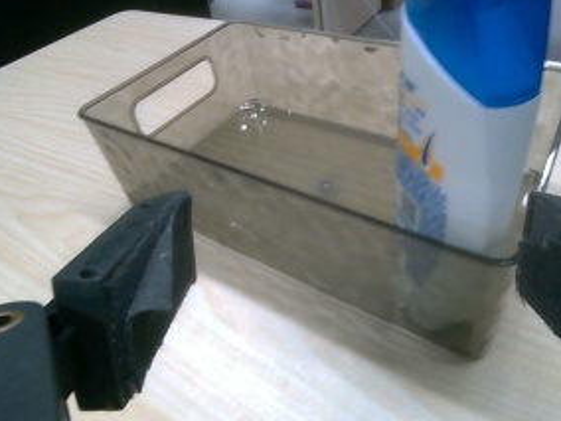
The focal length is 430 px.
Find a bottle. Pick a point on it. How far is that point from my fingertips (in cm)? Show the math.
Where the fingertips would meet: at (349, 208), depth ≈ 11.2 cm
Bottle: at (477, 8), depth ≈ 11.1 cm
Ahead = object depth − fingertip depth = 11.1 − 11.2 = -0.1 cm
Right of the fingertips ≈ 3.3 cm
Down from the fingertips ≈ -5.2 cm
Total distance = √(ahead² + right² + down²) = √((-0.1)² + 3.3² + (-5.2)²) = 6.2 cm
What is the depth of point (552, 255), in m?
0.084
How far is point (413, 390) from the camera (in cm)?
19.6
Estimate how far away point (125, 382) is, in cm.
6.9
